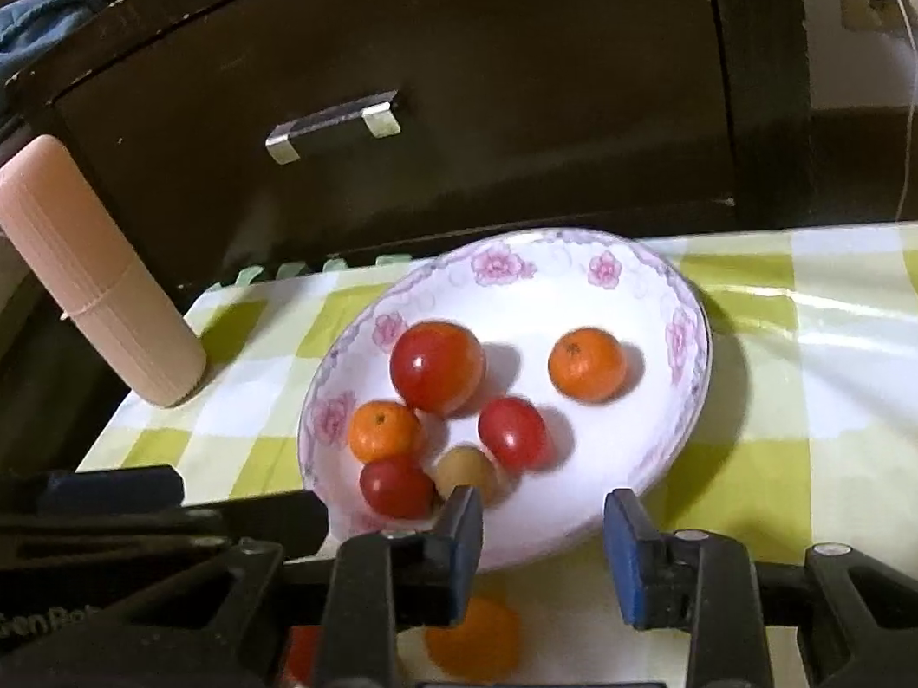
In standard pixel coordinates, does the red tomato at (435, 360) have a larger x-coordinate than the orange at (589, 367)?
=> No
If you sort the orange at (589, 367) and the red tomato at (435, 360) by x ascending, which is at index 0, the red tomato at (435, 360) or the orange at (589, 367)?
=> The red tomato
